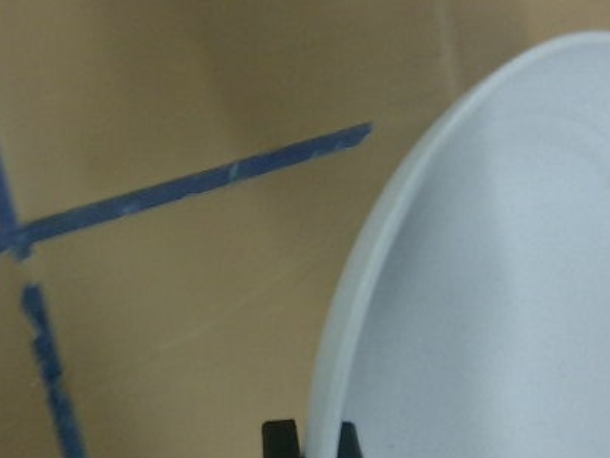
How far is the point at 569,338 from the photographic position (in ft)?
0.652

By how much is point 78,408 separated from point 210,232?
0.105 meters

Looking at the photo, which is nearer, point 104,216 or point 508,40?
point 104,216

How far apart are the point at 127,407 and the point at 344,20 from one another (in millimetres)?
221

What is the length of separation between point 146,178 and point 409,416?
0.199 metres

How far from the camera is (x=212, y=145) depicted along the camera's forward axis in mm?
340

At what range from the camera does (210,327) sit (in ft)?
1.154

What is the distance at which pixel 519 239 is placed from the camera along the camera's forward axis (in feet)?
0.592

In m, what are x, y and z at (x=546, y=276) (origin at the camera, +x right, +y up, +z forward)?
(0.063, -0.012, 0.189)

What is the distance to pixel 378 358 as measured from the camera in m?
0.161

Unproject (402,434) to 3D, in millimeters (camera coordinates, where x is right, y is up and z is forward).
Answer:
(23, -48, 170)

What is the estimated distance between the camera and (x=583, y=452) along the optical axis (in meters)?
0.209

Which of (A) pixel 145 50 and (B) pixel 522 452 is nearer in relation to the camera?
(B) pixel 522 452

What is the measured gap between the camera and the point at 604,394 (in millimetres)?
210

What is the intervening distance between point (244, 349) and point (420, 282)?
0.689 ft

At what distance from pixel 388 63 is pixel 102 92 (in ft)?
0.491

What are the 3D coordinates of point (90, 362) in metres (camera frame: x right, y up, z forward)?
(-0.101, -0.063, 0.329)

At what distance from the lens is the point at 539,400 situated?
0.645 feet

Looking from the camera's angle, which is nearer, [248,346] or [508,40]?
[248,346]

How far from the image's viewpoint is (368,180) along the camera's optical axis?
37.7 centimetres

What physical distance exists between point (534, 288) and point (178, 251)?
194mm

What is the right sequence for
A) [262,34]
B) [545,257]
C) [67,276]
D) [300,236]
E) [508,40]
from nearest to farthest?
1. [545,257]
2. [67,276]
3. [262,34]
4. [300,236]
5. [508,40]

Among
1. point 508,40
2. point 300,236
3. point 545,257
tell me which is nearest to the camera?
point 545,257
